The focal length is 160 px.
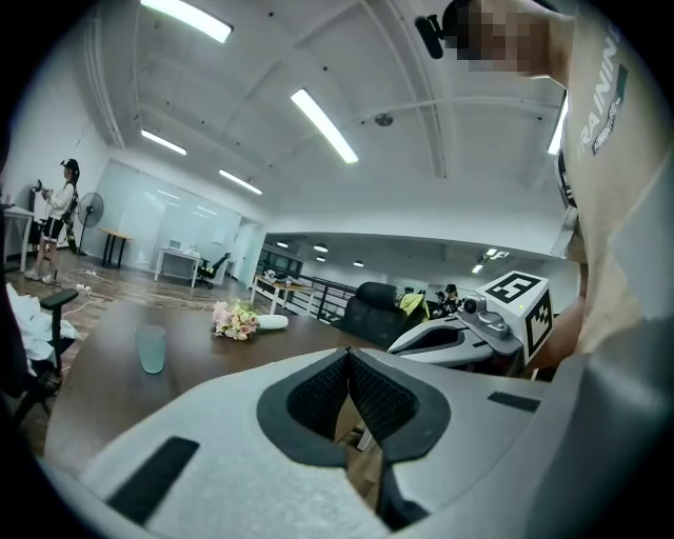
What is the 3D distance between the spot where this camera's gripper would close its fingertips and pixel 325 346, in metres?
0.718

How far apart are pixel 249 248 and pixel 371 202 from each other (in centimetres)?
466.9

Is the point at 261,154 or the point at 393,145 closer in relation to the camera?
the point at 393,145

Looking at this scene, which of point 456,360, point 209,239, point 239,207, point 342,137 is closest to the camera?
point 456,360

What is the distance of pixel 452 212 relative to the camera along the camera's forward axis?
7.494ft

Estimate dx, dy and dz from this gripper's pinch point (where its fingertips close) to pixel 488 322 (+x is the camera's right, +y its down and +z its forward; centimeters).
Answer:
(14.6, 0.3, 2.0)

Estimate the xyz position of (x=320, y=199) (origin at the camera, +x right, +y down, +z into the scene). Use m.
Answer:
(-0.582, -1.858, 3.993)

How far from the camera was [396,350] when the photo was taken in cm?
15.5

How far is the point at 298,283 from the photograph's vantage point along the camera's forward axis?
132.69 inches

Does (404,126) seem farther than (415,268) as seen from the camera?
No

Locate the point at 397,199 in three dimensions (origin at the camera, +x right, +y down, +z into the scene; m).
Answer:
(1.064, -1.364, 2.860)

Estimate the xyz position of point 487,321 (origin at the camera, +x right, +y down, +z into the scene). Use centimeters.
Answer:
(15.4, 5.6, 13.1)

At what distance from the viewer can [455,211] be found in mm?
2257

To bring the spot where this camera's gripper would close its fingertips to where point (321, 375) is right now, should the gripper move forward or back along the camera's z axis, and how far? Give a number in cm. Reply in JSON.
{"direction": "back", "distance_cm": 3.3}

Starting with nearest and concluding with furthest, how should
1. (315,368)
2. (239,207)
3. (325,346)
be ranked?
(315,368) → (325,346) → (239,207)

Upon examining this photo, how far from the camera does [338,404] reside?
87mm

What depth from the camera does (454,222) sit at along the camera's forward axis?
2.250 meters

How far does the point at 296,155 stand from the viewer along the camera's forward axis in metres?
3.222

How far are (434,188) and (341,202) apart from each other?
6.622ft

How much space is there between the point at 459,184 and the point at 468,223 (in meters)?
0.770

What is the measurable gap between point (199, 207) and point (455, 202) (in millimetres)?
6091

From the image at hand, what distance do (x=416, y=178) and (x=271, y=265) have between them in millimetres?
5030

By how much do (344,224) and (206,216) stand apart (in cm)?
400.7

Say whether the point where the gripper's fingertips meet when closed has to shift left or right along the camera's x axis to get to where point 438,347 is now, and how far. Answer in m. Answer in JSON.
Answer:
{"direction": "right", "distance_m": 0.088}

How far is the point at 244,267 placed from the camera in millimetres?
5330

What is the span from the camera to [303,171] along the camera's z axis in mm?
3748

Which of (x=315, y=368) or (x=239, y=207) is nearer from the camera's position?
(x=315, y=368)
